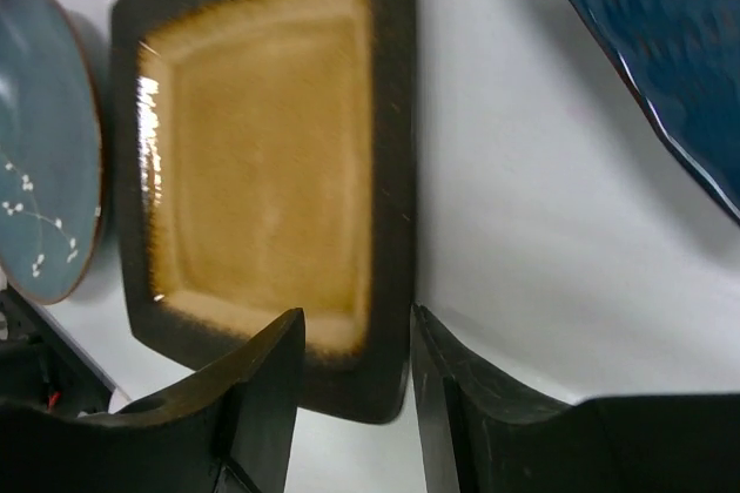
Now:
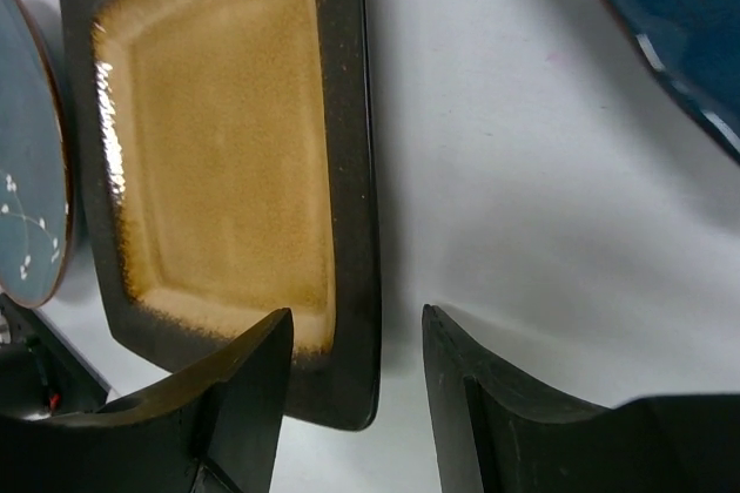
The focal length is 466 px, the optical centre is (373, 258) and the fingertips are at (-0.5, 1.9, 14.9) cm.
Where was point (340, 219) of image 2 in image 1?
[380, 237]
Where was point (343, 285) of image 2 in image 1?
[379, 295]
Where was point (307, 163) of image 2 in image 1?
[345, 184]
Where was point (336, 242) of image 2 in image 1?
[374, 256]
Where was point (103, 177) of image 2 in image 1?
[137, 184]
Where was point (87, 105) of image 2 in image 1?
[126, 115]
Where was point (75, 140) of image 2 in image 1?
[112, 147]
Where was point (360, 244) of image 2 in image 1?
[398, 260]
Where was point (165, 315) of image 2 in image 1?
[190, 316]
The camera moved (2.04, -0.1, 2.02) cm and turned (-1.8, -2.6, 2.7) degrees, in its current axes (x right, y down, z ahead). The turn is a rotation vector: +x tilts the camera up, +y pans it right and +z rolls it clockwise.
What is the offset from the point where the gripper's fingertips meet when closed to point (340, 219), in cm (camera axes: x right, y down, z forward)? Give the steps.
Same point in image 1: (380, 237)
Lens distortion: small
Without the rotation = (380, 237) rotated by (1.8, 2.6, -2.7) degrees = (400, 221)
Shift in x = 400 - 340 = 60 px
Pixels from centre = 400 - 373 = 27 px
Depth = (focal length * move right - pixels from centre * move ahead) / shift = (466 * 2.04 - 27 * 2.02) / 60 = (950.64 - 54.54) / 60 = 896.1 / 60 = 14.9 cm
Right of the camera = (x - centre x) * depth / focal length = (340 - 373) * 14.9 / 466 = -1.1 cm
Down from the camera = (y - centre y) * depth / focal length = (219 - 258) * 14.9 / 466 = -1.2 cm
Offset = (right, down, depth) - fingertips = (-1.1, -1.2, 14.9) - (-0.5, 1.9, 14.9) = (-0.6, -3.1, 0.0) cm
Between the fingers? no
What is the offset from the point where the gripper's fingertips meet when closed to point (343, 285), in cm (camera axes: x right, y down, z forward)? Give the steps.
Same point in image 1: (379, 295)
Lens distortion: small
Without the rotation = (379, 295) rotated by (1.8, 2.6, -2.7) degrees = (402, 280)
Shift in x = 402 - 343 = 59 px
Pixels from centre = 402 - 373 = 29 px
Depth = (focal length * move right - pixels from centre * move ahead) / shift = (466 * 2.04 - 29 * 2.02) / 59 = (950.64 - 58.58) / 59 = 892.06 / 59 = 15.1 cm
Right of the camera = (x - centre x) * depth / focal length = (343 - 373) * 15.1 / 466 = -1.0 cm
Down from the camera = (y - centre y) * depth / focal length = (285 - 258) * 15.1 / 466 = 0.9 cm
Offset = (right, down, depth) - fingertips = (-1.0, 0.9, 15.1) - (-0.5, 1.9, 14.9) = (-0.5, -1.0, 0.2) cm
Between the fingers? maybe
